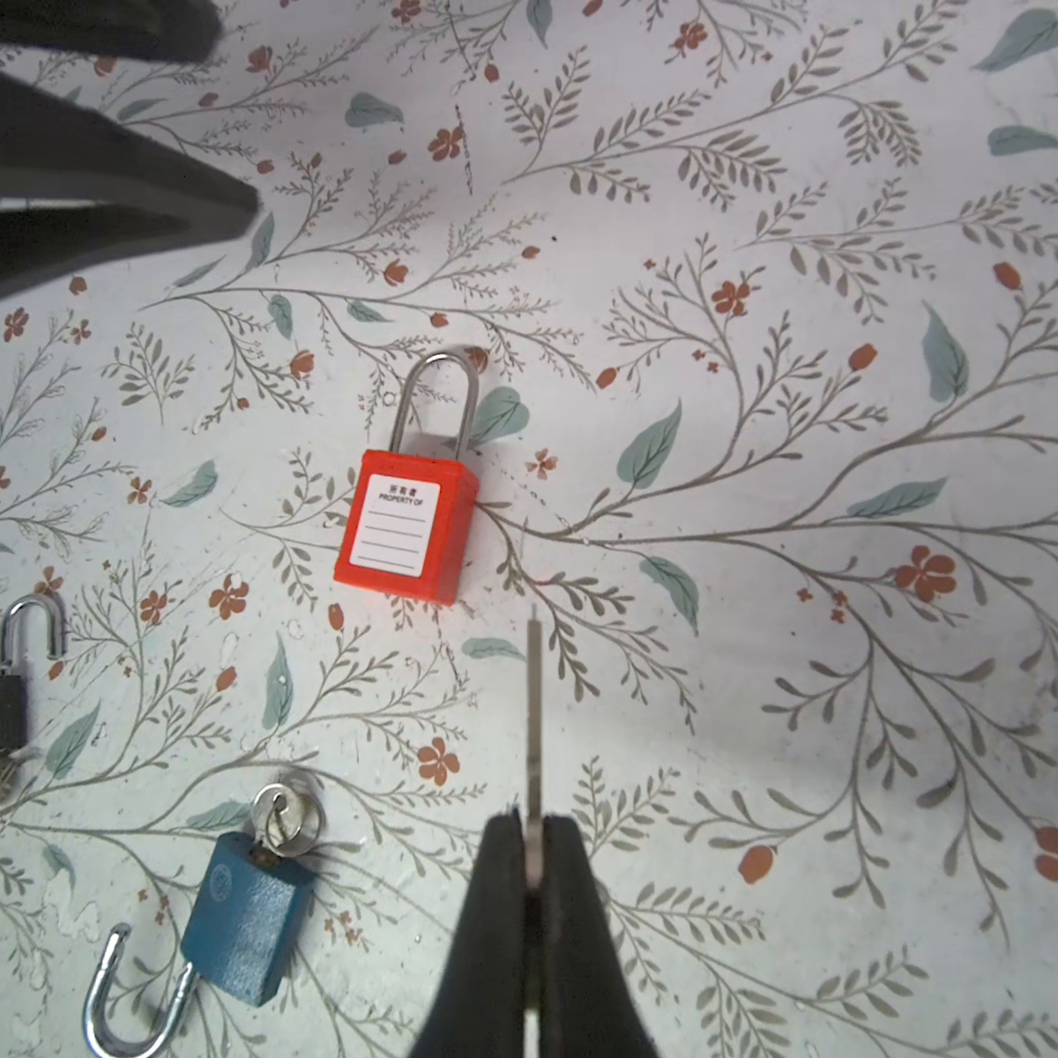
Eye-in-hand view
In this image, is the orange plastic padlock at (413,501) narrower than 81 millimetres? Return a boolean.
True
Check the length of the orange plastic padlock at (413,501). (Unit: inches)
3.7 inches.
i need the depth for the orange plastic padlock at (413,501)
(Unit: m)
0.201 metres.
